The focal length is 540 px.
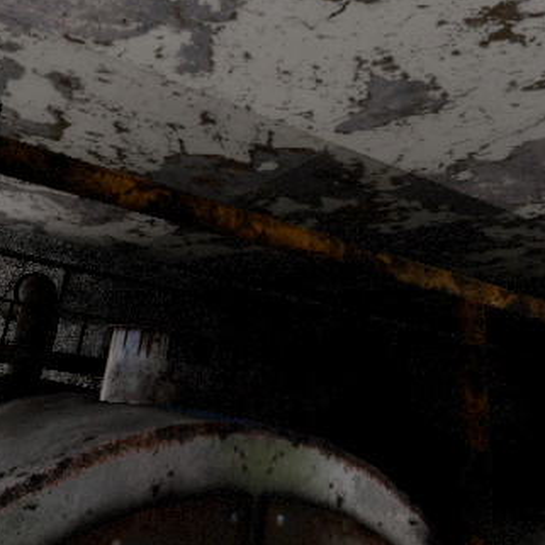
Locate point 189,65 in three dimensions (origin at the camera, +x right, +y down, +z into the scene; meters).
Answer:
(-0.85, -2.12, 5.21)

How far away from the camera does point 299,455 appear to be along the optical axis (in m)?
2.70

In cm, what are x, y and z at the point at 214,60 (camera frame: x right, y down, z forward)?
(-58, -212, 508)

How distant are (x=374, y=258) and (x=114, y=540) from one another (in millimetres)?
1530

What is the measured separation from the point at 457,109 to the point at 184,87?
2.90 metres

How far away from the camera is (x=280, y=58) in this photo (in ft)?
16.3

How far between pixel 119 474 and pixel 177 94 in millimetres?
4531

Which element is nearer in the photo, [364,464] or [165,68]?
[364,464]

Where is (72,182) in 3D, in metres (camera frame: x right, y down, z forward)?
(-0.71, -0.32, 1.84)

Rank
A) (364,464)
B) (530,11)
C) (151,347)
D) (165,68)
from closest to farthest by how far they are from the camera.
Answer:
(364,464) → (151,347) → (530,11) → (165,68)

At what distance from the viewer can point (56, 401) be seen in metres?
3.84

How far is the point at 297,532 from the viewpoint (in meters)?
2.60

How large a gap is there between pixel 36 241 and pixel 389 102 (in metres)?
10.3

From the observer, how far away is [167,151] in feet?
24.2

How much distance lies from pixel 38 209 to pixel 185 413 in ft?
30.5

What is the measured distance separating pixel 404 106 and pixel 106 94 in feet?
11.0

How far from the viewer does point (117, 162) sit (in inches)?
312

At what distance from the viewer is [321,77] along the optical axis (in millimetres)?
5221

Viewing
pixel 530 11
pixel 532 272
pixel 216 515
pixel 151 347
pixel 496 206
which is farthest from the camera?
pixel 532 272

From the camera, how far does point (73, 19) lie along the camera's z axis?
15.2ft

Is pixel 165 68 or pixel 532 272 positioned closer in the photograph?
pixel 165 68

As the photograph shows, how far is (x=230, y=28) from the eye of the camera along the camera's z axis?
15.0 feet

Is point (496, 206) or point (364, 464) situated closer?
point (364, 464)
